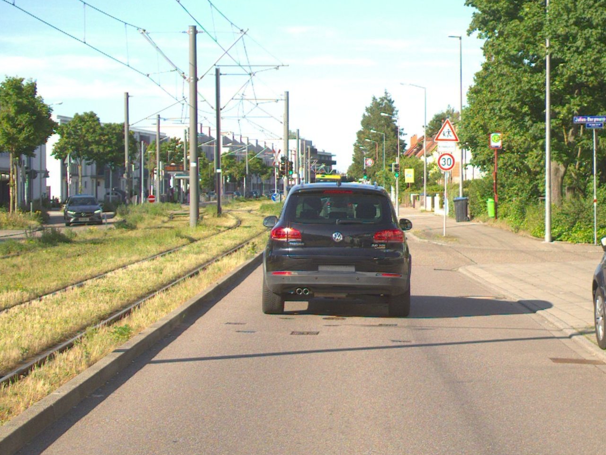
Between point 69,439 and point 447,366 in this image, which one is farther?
point 447,366

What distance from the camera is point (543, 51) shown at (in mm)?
49339

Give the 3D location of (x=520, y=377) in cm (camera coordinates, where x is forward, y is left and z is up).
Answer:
(1372, -184, -126)

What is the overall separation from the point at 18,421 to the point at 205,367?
134 inches

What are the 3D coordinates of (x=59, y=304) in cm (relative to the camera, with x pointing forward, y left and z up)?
(2080, 309, -97)

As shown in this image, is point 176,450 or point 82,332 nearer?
point 176,450

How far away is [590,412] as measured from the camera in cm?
1152

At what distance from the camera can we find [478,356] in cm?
1550

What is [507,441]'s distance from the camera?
33.4 ft

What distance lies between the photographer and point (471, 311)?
21.4 metres

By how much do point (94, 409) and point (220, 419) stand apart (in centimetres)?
102

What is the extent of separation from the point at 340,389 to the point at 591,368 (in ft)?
9.44

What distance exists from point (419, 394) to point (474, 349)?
12.8ft

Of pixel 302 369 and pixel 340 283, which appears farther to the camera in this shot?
pixel 340 283

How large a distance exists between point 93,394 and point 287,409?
1.39 meters

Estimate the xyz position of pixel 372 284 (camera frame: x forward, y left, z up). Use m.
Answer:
(19.19, -0.82, -0.67)

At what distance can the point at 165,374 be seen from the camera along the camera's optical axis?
13.7 meters

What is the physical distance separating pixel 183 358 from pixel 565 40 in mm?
35719

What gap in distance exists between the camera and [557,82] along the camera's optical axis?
4979cm

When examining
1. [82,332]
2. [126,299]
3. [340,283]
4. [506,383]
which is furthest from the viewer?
[126,299]

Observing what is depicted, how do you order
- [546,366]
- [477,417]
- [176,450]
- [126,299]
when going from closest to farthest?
[176,450] → [477,417] → [546,366] → [126,299]

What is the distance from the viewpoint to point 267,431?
412 inches

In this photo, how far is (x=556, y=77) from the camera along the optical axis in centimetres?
4979
